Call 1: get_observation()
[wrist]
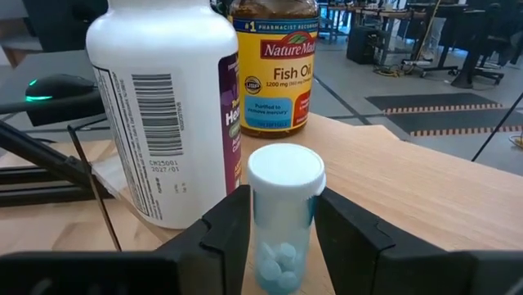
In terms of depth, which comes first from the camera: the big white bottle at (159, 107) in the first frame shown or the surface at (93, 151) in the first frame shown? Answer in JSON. {"estimate": "big white bottle at (159, 107) in the first frame shown"}
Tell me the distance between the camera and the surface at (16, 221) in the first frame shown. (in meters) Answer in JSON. {"estimate_m": 0.35}
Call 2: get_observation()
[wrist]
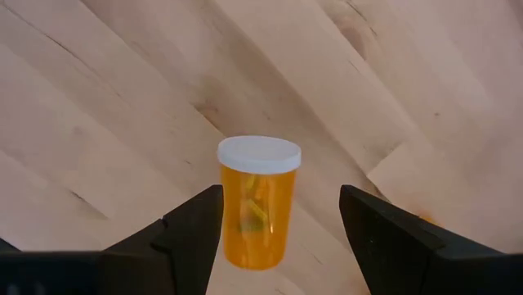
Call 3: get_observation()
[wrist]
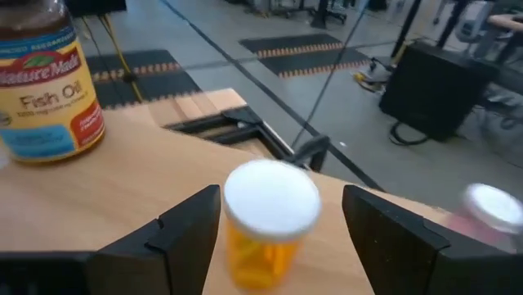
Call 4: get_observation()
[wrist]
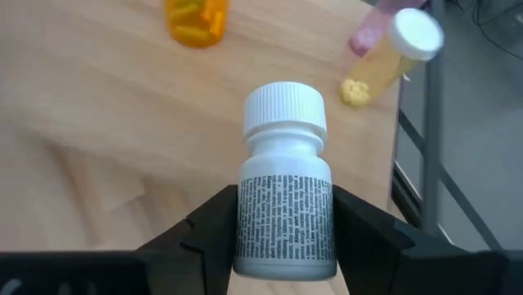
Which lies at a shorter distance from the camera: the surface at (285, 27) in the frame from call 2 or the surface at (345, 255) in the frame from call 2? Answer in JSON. {"estimate": "surface at (285, 27) in the frame from call 2"}
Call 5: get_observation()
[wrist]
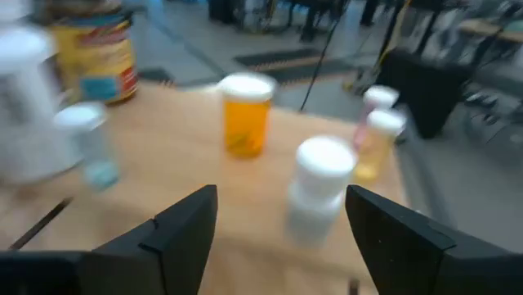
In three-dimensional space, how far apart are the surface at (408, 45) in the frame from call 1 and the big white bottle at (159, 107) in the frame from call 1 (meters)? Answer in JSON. {"estimate_m": 5.09}
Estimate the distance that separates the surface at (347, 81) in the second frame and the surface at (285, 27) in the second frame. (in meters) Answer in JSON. {"estimate_m": 0.05}
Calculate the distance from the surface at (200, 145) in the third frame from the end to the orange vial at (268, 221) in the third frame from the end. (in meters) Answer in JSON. {"estimate_m": 0.15}
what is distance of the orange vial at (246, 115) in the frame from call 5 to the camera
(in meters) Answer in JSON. {"estimate_m": 0.22}
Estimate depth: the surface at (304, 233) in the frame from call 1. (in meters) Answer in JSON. {"estimate_m": 0.10}
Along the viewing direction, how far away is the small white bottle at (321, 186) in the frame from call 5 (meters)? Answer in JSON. {"estimate_m": 0.15}
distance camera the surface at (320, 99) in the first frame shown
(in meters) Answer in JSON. {"estimate_m": 3.08}
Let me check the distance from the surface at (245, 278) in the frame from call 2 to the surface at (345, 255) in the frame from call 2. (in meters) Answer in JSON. {"estimate_m": 0.07}
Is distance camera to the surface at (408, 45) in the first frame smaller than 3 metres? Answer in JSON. {"estimate": false}
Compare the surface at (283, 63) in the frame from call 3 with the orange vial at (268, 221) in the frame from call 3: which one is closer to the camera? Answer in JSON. {"estimate": "orange vial at (268, 221) in the frame from call 3"}
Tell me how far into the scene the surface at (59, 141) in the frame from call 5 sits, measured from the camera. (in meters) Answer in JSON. {"estimate_m": 0.20}
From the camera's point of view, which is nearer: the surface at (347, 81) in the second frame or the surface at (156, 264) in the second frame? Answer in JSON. {"estimate": "surface at (156, 264) in the second frame"}
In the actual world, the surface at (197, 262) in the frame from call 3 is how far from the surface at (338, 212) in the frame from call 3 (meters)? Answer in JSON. {"estimate_m": 0.15}
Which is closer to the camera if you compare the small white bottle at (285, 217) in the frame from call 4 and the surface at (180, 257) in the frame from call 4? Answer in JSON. {"estimate": "surface at (180, 257) in the frame from call 4"}
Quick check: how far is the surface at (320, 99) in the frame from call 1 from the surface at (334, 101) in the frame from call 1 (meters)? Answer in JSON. {"estimate_m": 0.18}
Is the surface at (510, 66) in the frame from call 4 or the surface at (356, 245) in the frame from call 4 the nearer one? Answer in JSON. {"estimate": "surface at (356, 245) in the frame from call 4"}
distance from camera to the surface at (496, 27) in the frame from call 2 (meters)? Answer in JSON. {"estimate_m": 0.16}
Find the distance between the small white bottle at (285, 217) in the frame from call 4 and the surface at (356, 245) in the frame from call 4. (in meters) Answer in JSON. {"estimate_m": 0.02}
